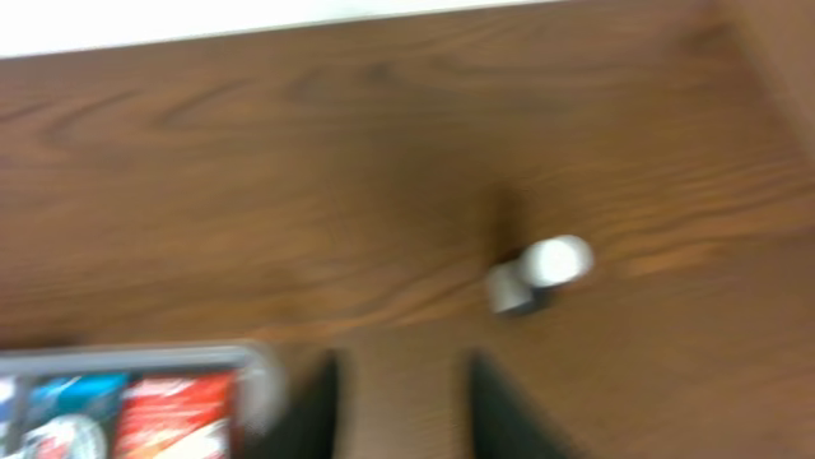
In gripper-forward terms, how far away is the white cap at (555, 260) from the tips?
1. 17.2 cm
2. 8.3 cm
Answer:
1
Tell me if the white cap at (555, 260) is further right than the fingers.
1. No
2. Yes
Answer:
2
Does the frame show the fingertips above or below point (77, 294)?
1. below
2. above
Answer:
1
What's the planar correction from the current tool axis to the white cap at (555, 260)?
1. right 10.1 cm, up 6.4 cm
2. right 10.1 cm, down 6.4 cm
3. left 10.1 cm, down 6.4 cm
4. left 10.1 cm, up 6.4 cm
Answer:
2
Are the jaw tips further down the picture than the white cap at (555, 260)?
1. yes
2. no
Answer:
1
